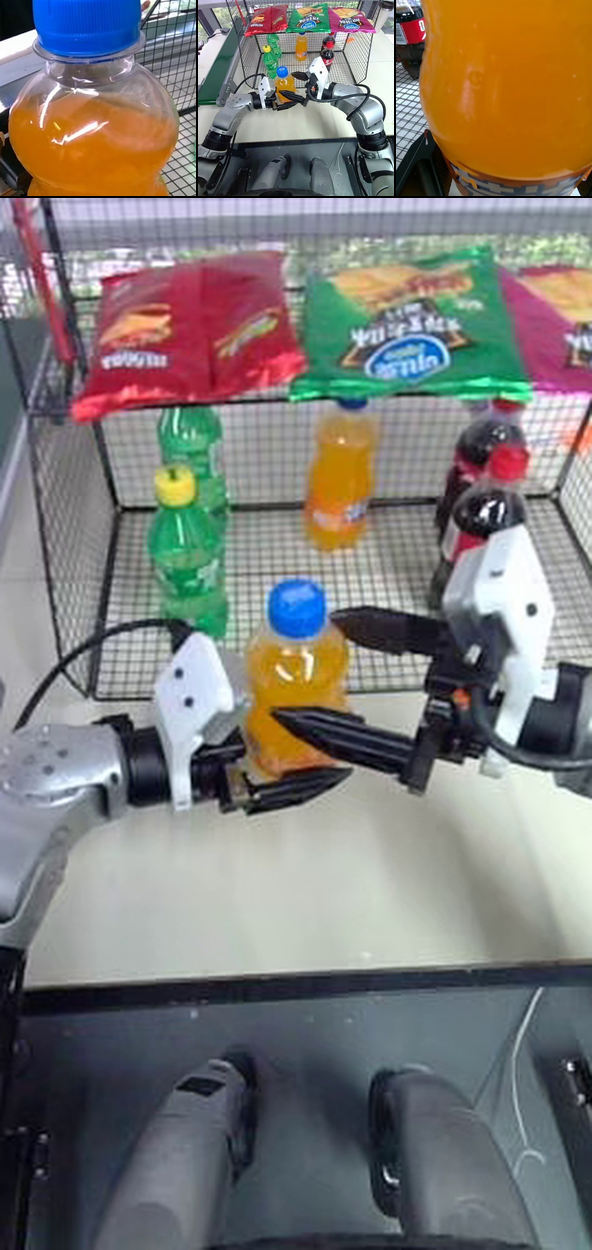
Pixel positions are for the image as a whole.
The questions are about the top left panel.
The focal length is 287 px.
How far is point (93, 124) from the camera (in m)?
0.079
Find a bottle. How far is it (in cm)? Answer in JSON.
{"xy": [94, 162], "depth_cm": 8.0}
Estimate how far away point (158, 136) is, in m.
0.082
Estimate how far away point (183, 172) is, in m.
0.316
